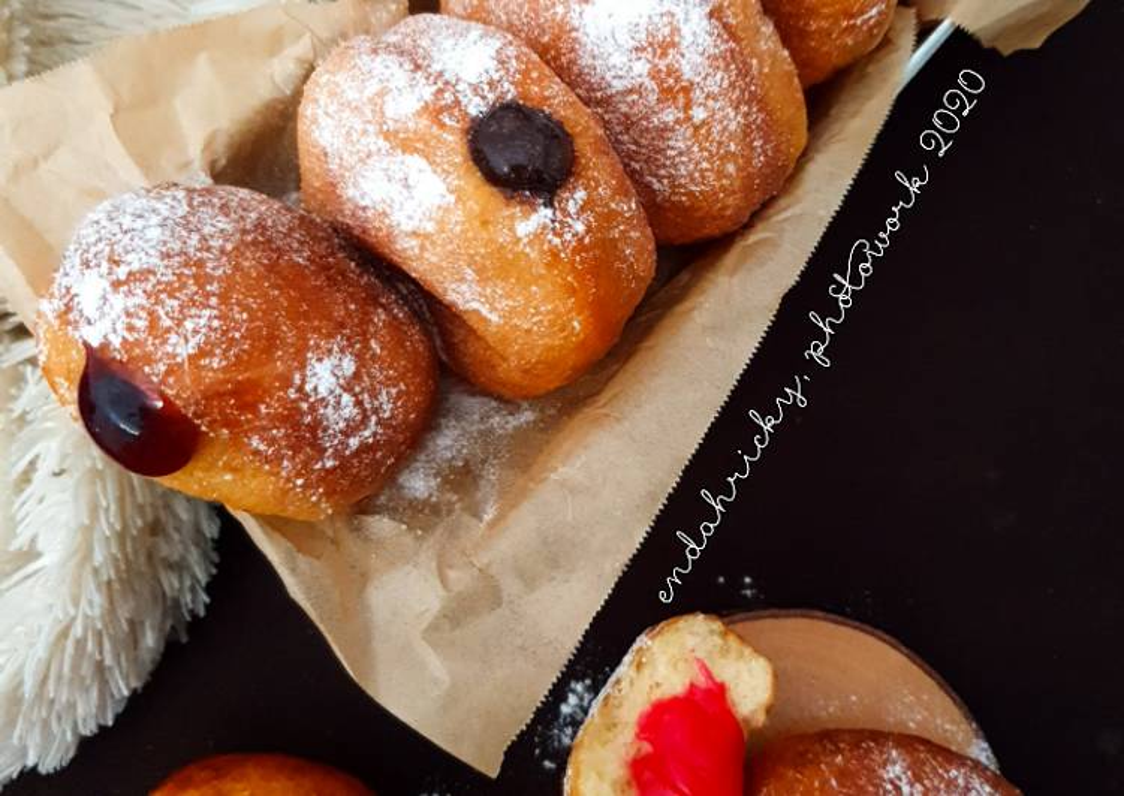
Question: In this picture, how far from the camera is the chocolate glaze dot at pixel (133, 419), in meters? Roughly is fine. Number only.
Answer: 0.31

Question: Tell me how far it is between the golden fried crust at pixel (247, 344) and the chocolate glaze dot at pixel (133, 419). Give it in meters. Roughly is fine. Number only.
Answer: 0.03

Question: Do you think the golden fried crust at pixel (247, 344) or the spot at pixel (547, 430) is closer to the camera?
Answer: golden fried crust at pixel (247, 344)

